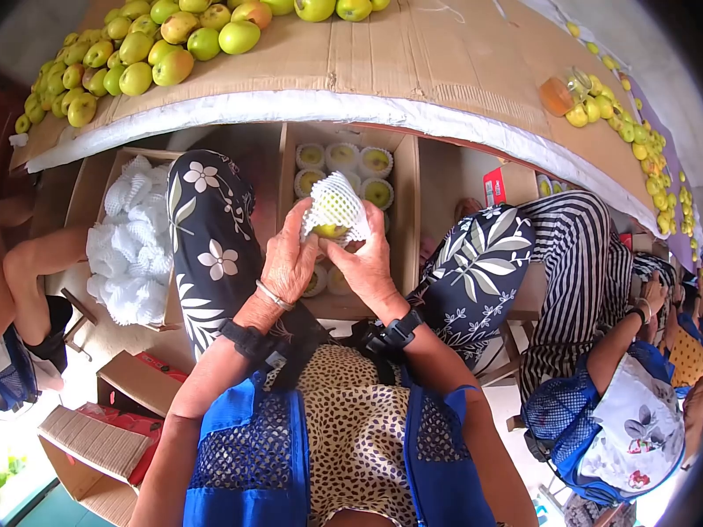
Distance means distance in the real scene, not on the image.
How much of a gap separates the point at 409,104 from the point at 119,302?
0.622 metres

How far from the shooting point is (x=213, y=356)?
0.275 metres

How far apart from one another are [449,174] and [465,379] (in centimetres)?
66.8

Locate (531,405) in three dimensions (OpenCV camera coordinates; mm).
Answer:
(410, 305, 437)

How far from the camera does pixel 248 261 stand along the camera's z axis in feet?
1.077

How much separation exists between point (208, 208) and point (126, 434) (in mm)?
502

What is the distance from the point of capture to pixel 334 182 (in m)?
0.351

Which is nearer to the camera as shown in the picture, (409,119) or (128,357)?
(409,119)

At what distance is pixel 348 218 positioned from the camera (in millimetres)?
316

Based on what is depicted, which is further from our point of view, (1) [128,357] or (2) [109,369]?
(1) [128,357]

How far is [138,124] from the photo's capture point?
29.2cm

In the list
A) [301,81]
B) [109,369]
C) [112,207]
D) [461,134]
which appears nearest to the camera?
[301,81]

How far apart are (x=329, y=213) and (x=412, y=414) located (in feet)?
0.770

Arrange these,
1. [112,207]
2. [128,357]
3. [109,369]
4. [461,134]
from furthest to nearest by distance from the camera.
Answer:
[128,357] > [109,369] > [112,207] > [461,134]

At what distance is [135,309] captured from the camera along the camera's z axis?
40.1 cm

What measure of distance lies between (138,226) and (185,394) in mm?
377

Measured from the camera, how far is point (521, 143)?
1.138ft

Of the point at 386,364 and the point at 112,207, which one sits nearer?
the point at 386,364

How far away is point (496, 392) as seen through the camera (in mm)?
962

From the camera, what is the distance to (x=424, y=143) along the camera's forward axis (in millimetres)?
795

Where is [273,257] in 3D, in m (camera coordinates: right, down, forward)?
(-0.089, -0.007, 0.304)

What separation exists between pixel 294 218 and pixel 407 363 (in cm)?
24.2

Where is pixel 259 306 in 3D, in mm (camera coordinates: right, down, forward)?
(-107, 49, 299)
